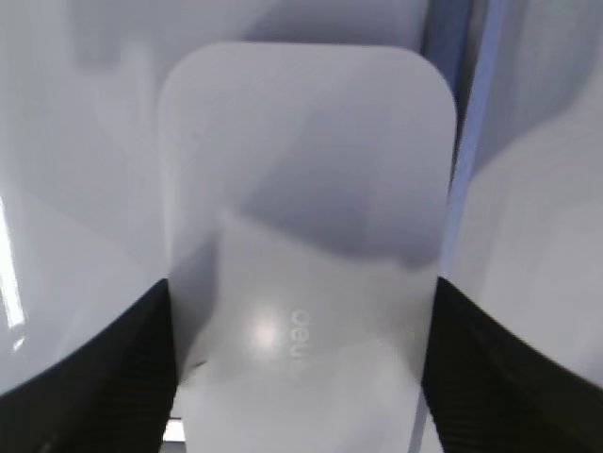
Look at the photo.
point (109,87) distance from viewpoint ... 12.7 centimetres.
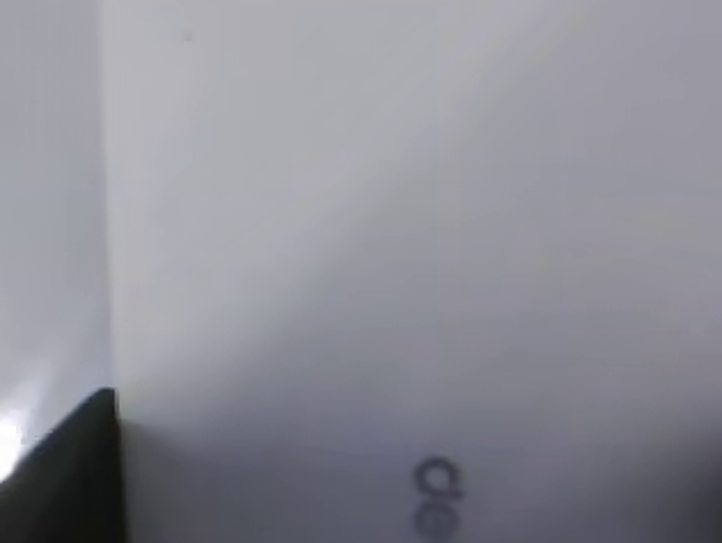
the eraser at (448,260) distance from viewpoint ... 10.1 centimetres.
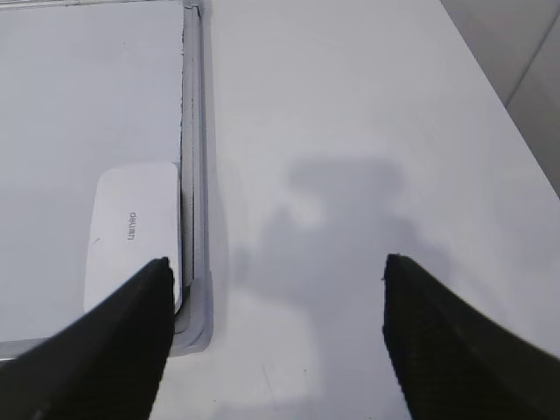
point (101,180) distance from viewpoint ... 34.5 centimetres.
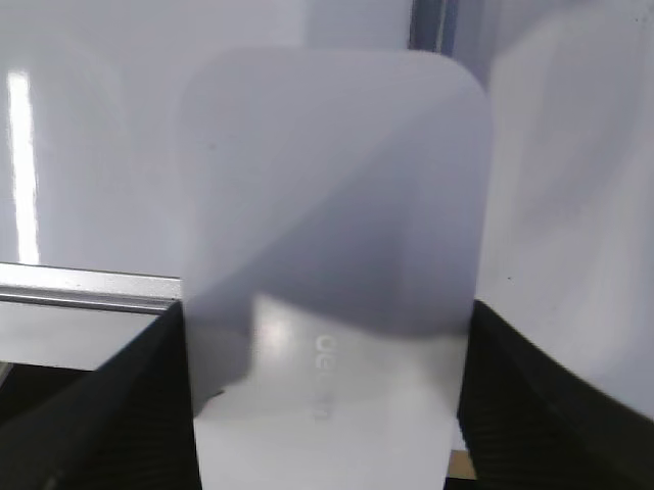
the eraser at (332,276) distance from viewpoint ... 10.3 centimetres.
